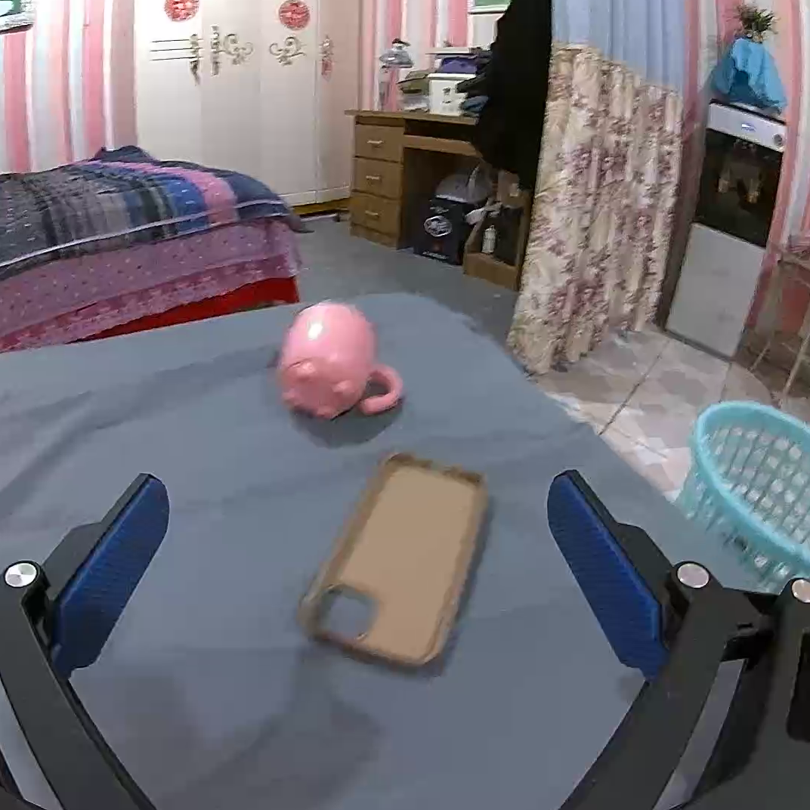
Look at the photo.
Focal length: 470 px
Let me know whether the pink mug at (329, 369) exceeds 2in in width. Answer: Yes
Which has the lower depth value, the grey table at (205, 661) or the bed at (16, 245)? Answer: The grey table
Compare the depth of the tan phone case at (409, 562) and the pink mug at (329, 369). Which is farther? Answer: The pink mug
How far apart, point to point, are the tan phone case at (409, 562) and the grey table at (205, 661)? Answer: 5.1in
